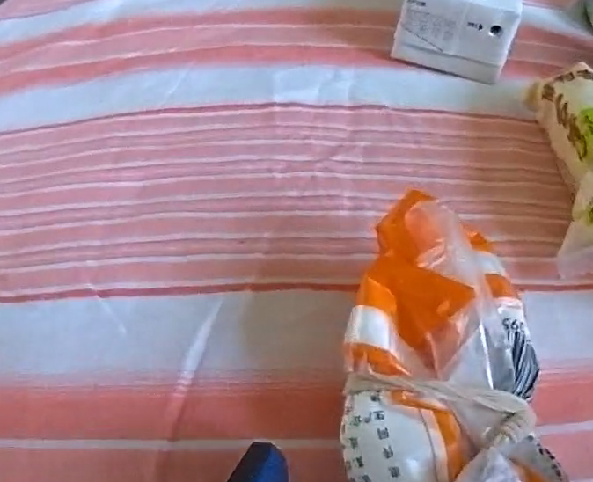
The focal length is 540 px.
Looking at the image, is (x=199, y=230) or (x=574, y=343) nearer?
(x=574, y=343)

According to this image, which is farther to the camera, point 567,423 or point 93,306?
point 93,306

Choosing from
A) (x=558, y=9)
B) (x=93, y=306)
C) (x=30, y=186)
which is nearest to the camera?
(x=93, y=306)

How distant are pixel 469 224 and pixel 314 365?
6.8cm

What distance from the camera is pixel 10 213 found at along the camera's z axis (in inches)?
7.09

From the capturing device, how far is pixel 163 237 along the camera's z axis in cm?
16.9

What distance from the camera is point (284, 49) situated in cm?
22.7

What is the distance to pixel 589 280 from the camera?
15.3 centimetres

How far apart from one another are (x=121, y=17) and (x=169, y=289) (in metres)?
0.170

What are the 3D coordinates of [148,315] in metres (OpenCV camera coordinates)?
(-0.044, 0.020, 0.153)

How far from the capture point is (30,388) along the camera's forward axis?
0.141m

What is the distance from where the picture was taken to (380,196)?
0.576ft

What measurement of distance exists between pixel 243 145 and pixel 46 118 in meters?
0.093

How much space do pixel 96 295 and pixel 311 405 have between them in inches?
2.92

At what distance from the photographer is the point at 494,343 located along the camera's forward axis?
108 millimetres

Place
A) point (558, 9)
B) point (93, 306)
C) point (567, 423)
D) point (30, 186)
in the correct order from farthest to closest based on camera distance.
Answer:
point (558, 9)
point (30, 186)
point (93, 306)
point (567, 423)

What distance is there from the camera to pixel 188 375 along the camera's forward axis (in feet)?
0.464

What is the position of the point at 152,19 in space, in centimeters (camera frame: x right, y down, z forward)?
(-7.7, -10.9, 25.0)

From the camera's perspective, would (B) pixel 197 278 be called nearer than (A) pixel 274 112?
Yes

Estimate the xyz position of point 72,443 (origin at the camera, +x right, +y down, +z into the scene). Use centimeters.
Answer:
(-6.4, 5.1, 13.1)

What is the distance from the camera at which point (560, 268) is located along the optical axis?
149mm

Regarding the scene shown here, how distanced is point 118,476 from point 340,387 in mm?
64
